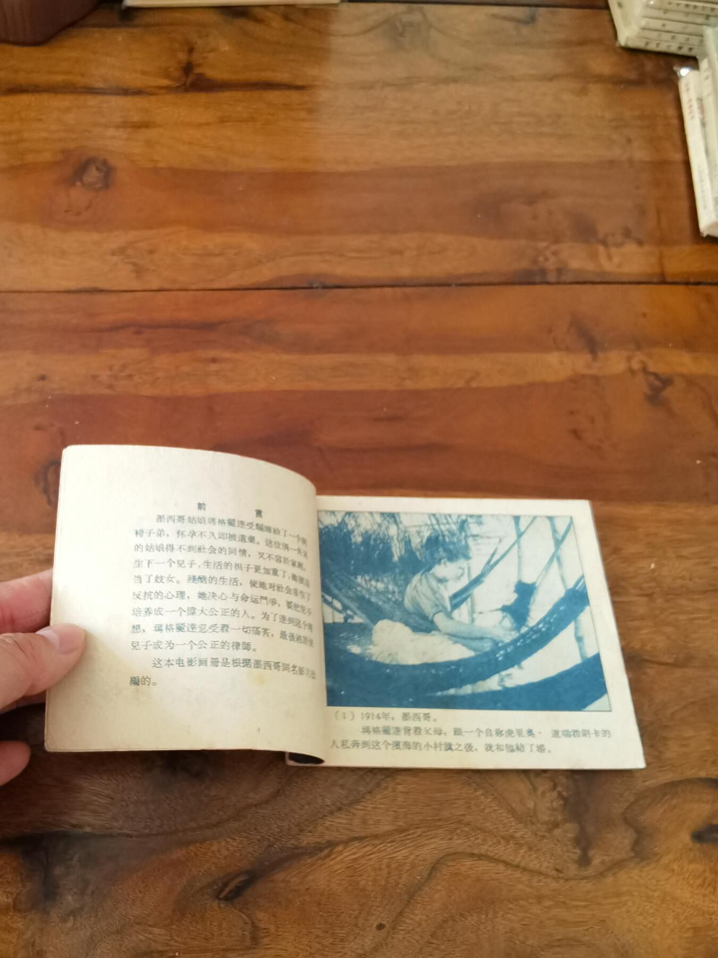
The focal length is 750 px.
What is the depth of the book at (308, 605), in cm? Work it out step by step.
Endpoints: (53, 594), (617, 628)
Physical span: about 20.1 cm
Span in the image = sqrt((617 - 53)^2 + (628 - 594)^2) = 565 px
Distance = focal length * physical span / span in the image = 750 * 20.1 / 565 = 26.7 cm
